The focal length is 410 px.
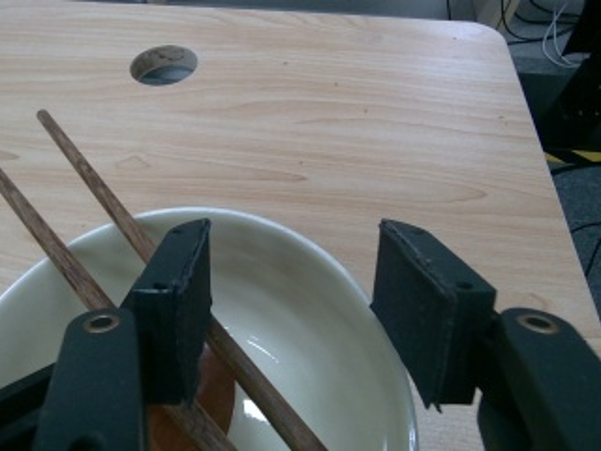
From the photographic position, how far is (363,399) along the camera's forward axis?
11.9 centimetres

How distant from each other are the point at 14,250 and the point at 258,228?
0.149 meters

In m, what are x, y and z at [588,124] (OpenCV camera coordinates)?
(0.762, -0.268, 1.160)

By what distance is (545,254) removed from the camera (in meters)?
0.212

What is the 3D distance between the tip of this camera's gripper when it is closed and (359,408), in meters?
0.051

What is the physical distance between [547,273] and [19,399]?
21.8 centimetres

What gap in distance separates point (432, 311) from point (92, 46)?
33.1 centimetres

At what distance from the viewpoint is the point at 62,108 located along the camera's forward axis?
260 millimetres

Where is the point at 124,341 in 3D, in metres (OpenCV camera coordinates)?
(-0.027, 0.018, 0.060)

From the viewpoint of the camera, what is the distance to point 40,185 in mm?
221

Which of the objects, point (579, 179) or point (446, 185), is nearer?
point (446, 185)

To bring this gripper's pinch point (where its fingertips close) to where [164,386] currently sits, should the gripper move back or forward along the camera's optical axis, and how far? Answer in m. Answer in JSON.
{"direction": "back", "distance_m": 0.043}

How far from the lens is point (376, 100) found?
27.5 cm

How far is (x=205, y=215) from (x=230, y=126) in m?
0.138

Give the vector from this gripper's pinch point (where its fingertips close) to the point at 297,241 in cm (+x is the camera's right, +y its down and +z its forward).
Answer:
(0.1, -0.2, 1.5)

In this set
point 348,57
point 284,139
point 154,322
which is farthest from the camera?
point 348,57

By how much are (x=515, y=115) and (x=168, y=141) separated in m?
0.220

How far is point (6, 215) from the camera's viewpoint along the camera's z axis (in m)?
0.208

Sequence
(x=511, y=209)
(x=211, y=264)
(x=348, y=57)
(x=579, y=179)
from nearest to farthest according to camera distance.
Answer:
(x=211, y=264), (x=511, y=209), (x=348, y=57), (x=579, y=179)

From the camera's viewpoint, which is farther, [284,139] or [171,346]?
[284,139]

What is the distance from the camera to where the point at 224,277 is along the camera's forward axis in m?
0.145

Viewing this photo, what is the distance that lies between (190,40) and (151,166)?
0.132 metres

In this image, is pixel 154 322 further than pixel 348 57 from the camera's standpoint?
No

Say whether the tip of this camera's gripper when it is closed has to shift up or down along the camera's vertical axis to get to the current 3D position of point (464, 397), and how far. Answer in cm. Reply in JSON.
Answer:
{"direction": "down", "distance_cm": 2.5}

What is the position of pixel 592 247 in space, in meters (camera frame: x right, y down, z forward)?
(0.637, 0.048, 0.958)

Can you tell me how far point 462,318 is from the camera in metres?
0.072

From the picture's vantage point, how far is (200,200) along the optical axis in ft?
0.725
